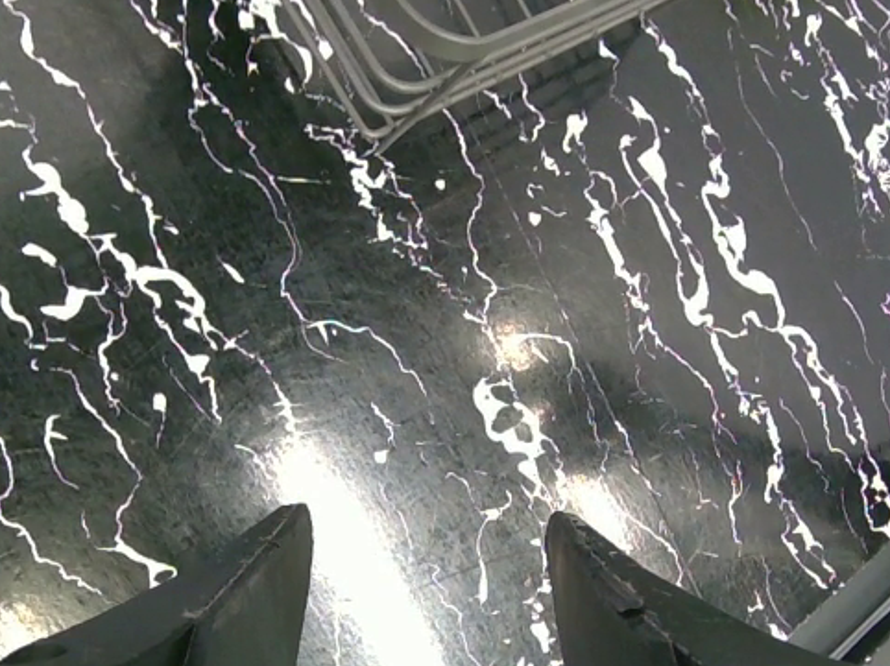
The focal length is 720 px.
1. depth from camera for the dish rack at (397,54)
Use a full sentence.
Along the camera's viewing axis, the dish rack at (397,54) is 32.1 cm out.
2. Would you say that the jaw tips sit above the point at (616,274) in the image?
No.
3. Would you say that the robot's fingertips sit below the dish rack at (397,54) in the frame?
Yes.
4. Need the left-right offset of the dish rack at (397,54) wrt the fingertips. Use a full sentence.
With respect to the gripper tips, the lateral displacement of the dish rack at (397,54) is 1.9 cm left.
